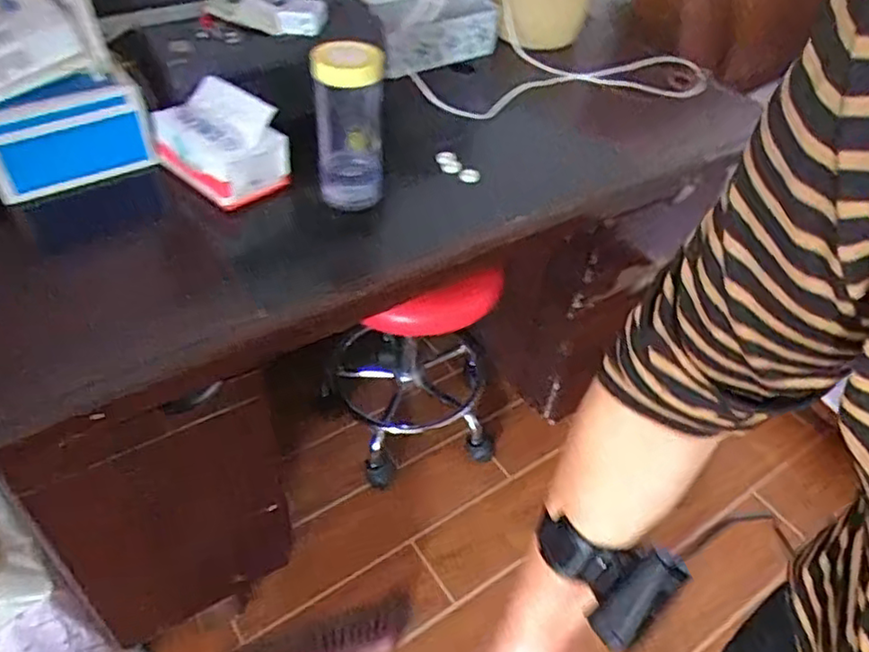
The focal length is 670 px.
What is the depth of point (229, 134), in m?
0.788
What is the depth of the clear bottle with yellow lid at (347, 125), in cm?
78.8
